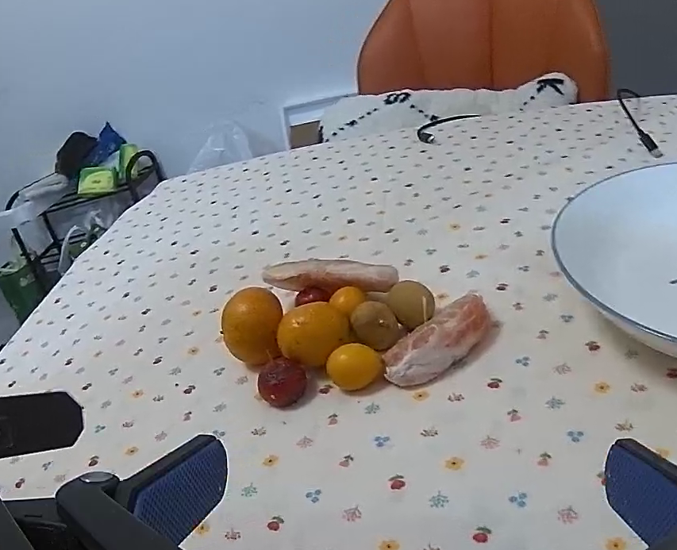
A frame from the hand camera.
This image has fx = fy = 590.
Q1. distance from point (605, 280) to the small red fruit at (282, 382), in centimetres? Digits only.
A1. 19

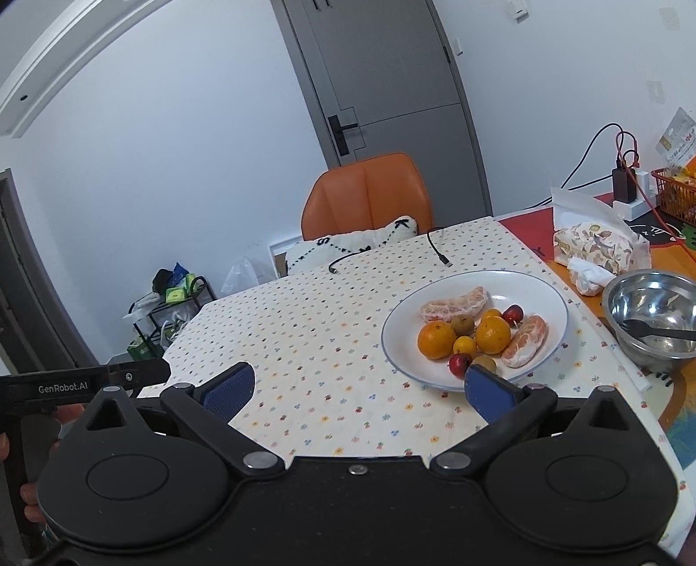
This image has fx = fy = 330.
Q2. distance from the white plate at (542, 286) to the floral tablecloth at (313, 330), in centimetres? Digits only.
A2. 33

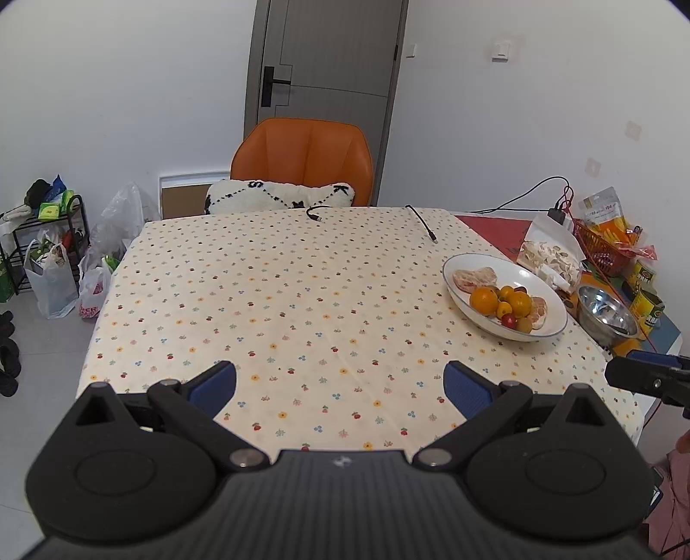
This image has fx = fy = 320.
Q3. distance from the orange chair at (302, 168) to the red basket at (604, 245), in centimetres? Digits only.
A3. 100

